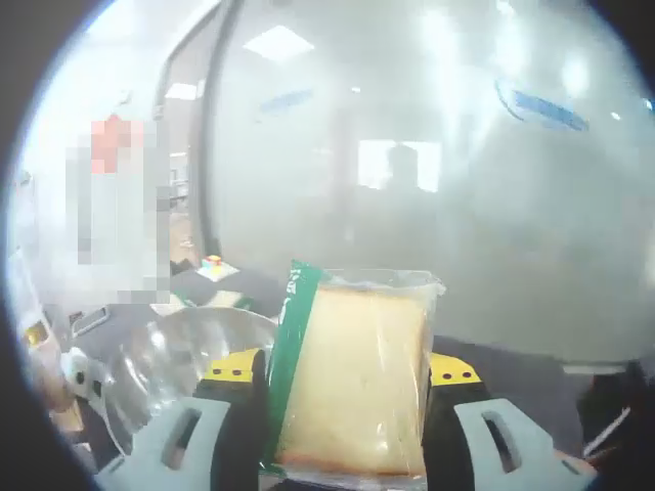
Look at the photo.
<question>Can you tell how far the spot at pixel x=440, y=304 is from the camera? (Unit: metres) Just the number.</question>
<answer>0.431</answer>
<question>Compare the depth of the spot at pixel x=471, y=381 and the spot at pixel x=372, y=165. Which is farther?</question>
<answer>spot at pixel x=372, y=165</answer>
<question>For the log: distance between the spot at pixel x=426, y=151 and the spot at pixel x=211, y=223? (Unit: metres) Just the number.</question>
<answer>0.828</answer>
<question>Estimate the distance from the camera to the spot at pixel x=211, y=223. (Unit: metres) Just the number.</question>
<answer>0.795</answer>
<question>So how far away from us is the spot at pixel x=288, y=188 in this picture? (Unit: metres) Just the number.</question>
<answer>0.549</answer>
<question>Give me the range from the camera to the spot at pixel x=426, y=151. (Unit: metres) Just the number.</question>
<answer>0.361</answer>
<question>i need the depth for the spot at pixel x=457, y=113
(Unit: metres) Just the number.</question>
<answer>0.303</answer>
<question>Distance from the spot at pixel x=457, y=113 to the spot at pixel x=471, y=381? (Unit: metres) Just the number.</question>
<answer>0.431</answer>
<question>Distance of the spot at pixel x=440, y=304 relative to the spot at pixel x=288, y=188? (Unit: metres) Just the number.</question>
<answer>0.472</answer>
